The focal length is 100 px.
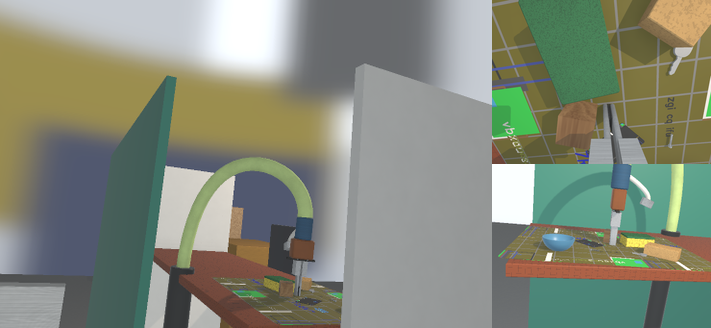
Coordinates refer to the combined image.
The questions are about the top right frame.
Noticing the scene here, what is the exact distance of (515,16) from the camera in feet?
0.37

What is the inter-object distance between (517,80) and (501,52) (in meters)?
0.04

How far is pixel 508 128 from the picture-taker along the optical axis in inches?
6.47

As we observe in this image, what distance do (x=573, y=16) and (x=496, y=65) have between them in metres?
0.13

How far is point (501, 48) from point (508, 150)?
0.18 metres

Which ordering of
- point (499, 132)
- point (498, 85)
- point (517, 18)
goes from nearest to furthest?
point (517, 18) < point (498, 85) < point (499, 132)

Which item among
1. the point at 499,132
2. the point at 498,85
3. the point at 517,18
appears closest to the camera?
the point at 517,18

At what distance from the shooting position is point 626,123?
0.509 feet

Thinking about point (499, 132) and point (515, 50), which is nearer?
point (515, 50)

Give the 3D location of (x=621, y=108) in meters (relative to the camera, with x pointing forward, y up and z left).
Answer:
(0.147, -0.038, -0.028)

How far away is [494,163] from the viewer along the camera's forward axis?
0.631 feet

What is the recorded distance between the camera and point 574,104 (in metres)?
0.13

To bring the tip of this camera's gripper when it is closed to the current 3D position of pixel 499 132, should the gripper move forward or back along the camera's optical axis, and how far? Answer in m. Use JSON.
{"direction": "forward", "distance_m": 0.020}

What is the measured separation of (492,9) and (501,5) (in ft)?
0.04

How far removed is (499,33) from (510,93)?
79mm

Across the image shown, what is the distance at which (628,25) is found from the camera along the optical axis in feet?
0.37

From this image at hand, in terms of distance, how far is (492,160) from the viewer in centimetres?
19.0

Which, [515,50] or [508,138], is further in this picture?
[508,138]

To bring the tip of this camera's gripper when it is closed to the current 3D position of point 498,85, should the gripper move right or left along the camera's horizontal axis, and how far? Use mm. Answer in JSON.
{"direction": "left", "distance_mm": 154}

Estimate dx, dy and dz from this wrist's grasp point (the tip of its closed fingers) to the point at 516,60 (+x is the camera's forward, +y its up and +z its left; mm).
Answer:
(-18, 69, 119)

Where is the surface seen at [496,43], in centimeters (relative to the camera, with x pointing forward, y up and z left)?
(12.4, 4.7, 12.9)

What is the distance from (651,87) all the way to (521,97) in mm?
184

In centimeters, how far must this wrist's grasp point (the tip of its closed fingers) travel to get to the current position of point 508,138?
17.8

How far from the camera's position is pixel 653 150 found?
6.71 inches

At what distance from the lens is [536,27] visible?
85mm

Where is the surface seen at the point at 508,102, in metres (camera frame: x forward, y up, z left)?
(0.149, -0.031, 0.137)

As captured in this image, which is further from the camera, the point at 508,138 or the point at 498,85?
the point at 508,138
